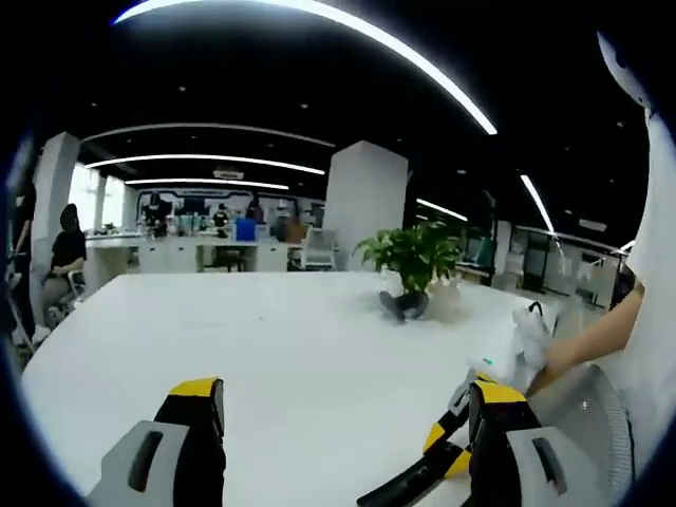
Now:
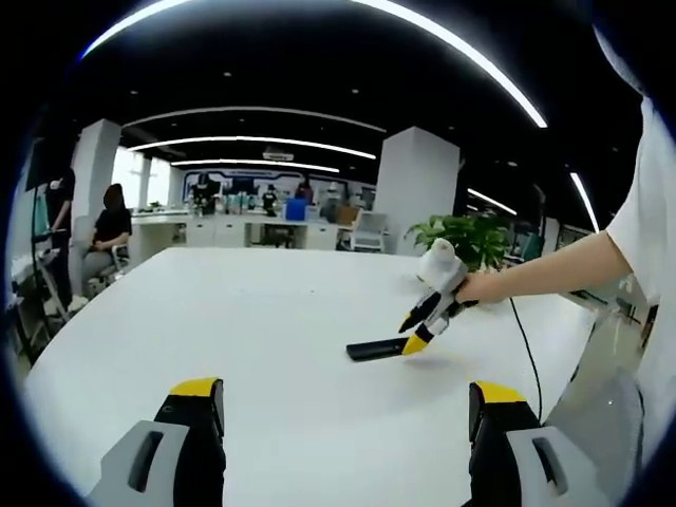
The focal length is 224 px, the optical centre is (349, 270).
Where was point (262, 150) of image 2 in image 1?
[213, 168]
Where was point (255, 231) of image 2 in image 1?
[206, 254]
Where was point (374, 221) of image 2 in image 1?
[324, 237]
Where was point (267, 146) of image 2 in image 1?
[218, 164]
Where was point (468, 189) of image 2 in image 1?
[417, 199]
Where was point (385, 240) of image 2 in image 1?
[335, 256]
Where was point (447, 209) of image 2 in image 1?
[397, 221]
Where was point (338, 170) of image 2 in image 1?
[287, 187]
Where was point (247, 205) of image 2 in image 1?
[199, 226]
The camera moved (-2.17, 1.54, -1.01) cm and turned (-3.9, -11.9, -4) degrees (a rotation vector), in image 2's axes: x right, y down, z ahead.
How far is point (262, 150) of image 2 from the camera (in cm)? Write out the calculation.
Match in image 1: (213, 168)
Lens distortion: too large to triangulate
Estimated depth ~ 427.8 cm
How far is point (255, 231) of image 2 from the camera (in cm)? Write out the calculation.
Match in image 1: (206, 254)
Lens distortion: too large to triangulate
Estimated depth ~ 309.0 cm
